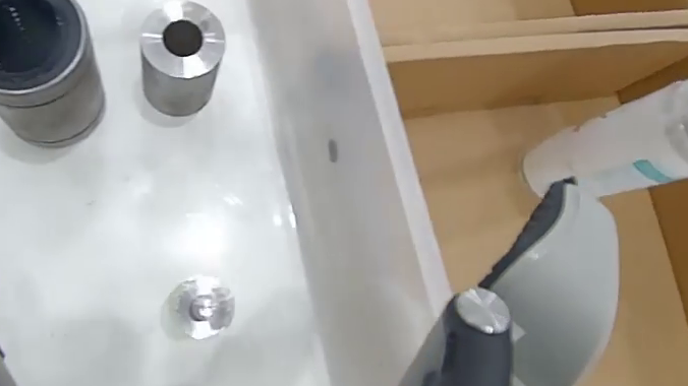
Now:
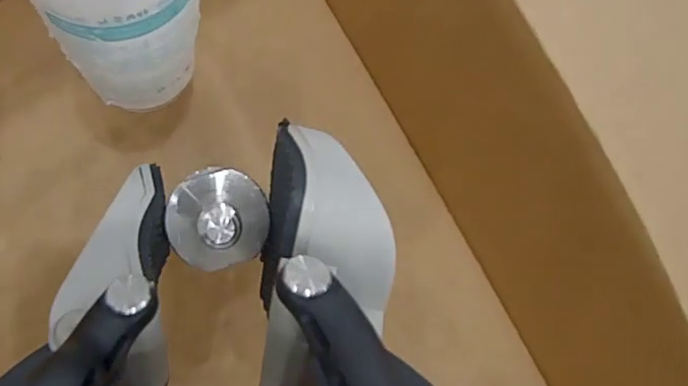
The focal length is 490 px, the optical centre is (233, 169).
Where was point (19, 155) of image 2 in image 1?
[474, 204]
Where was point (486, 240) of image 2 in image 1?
out of view
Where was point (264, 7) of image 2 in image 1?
hidden
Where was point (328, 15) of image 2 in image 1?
[644, 186]
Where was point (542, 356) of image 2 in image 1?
out of view
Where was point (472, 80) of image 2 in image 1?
out of view
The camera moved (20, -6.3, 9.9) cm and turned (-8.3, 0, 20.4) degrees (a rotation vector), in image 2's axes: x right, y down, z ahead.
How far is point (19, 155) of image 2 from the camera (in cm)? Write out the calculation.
Same point in image 1: (474, 204)
Lens distortion: small
Without the rotation = (474, 204) rotated by (8.3, 0, -20.4) degrees = (462, 47)
Shift in x = 462 − 19 = 443 px
Pixels from centre = 462 − 233 = 229 px
Depth = (focal length × move right − pixels from centre × move ahead) / shift = (490 × 20 − 229 × 9.9) / 443 = (9800 − 2267.1) / 443 = 7532.9 / 443 = 17.0 cm
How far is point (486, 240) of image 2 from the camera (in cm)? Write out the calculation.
Same point in image 1: out of view, so can't triangulate
Estimated depth ≈ 16.4 cm
